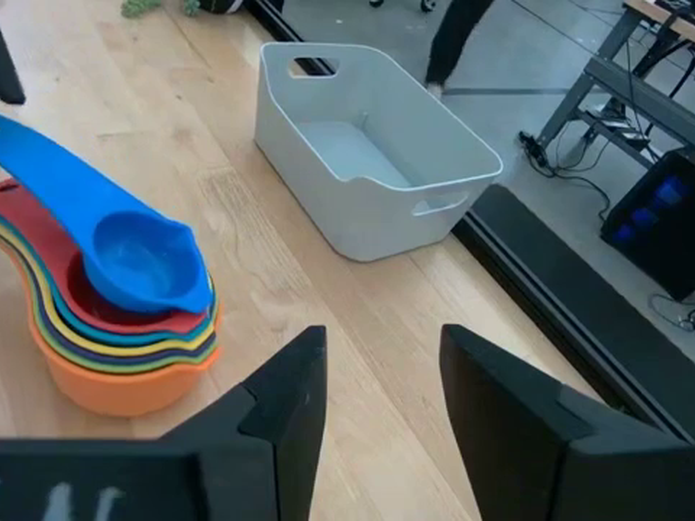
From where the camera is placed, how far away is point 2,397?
22.1 cm

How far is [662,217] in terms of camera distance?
197.6 cm

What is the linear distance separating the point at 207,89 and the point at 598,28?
5.32m

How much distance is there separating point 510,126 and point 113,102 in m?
2.62

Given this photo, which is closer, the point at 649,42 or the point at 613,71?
the point at 613,71

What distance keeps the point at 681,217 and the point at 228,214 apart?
213.8 centimetres

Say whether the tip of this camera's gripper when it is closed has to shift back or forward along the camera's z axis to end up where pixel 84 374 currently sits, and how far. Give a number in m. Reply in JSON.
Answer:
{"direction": "forward", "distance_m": 0.084}

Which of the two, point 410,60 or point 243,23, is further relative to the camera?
point 410,60

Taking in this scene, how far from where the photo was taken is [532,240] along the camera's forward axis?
1.96 meters

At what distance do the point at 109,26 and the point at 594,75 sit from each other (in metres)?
2.45

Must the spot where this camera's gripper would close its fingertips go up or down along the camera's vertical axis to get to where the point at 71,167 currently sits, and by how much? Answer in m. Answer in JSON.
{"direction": "up", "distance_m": 0.062}

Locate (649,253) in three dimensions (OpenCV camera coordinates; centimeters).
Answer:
(130.7, -2.8, 204.9)

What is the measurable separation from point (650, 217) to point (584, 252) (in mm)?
308

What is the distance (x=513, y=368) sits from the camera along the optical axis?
0.08m

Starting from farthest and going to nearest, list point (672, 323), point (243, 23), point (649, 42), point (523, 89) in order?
point (523, 89)
point (649, 42)
point (672, 323)
point (243, 23)

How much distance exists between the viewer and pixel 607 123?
2.48m

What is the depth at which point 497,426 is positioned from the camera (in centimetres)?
7.6

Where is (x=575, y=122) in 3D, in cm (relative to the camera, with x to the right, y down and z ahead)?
(134.8, -81.7, 279.8)

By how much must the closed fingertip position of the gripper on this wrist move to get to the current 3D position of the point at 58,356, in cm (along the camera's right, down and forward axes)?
(-12.9, 2.1, 8.4)

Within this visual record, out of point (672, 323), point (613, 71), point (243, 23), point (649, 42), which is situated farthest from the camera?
point (649, 42)

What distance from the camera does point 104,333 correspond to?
193 mm

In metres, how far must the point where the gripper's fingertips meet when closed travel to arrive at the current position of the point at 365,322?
0.22

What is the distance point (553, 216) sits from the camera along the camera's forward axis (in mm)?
2164

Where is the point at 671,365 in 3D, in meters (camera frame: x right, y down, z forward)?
(1.174, 0.381, 1.713)

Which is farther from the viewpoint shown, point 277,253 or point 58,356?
point 277,253

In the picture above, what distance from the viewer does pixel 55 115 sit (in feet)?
1.20

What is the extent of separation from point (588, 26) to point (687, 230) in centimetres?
354.3
